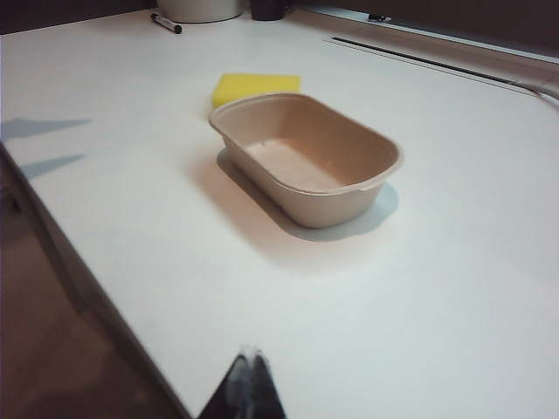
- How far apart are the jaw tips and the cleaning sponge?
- The gap is 43.3 cm.
